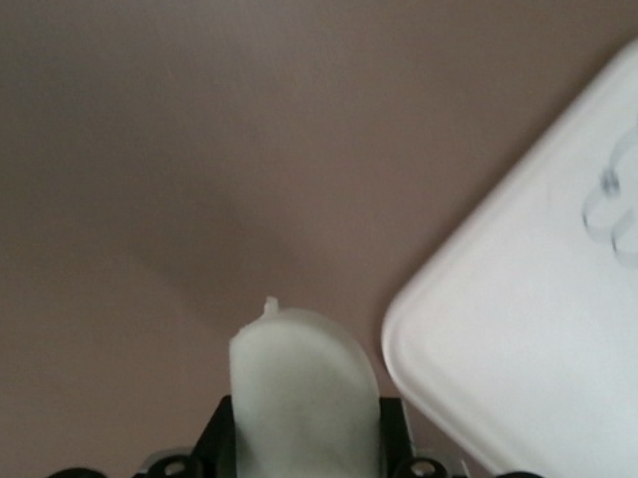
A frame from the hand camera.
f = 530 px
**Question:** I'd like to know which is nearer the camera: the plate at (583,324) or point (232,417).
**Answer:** Point (232,417) is closest.

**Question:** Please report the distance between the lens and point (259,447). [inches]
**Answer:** About 5.5 in from the camera.

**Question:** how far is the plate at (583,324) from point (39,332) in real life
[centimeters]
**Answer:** I'd say 28.3 cm.

